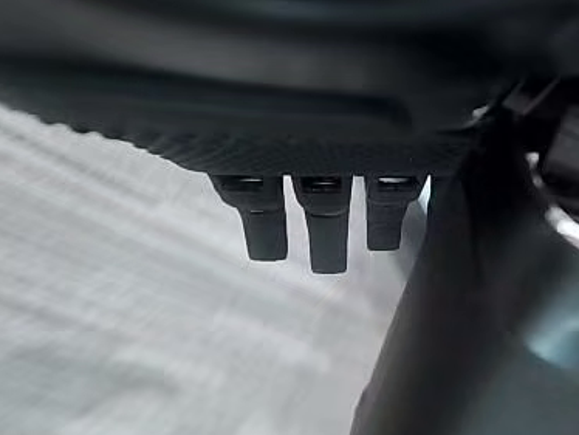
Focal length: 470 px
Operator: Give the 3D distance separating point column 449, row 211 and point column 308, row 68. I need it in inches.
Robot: 1.1 in.
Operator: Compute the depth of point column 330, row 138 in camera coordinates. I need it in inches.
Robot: 2.7 in.
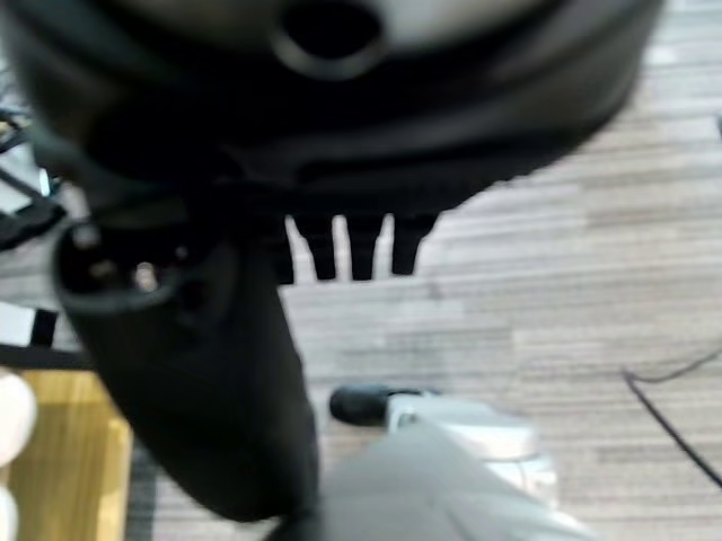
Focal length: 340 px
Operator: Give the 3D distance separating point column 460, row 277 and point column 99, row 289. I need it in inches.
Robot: 22.6 in.
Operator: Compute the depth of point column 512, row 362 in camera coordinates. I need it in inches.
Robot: 21.6 in.
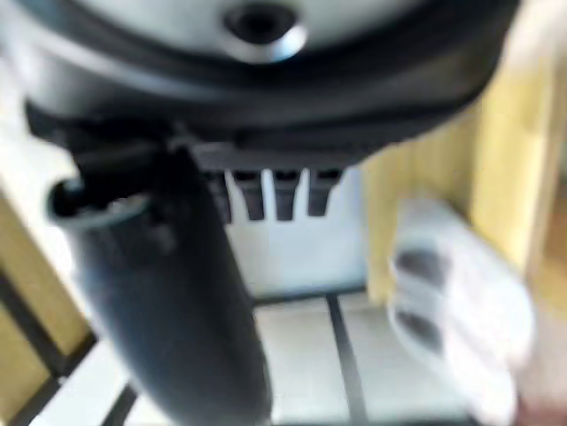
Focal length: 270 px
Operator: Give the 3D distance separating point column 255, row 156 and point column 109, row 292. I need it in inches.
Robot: 1.7 in.
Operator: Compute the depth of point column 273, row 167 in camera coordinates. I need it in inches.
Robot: 3.1 in.
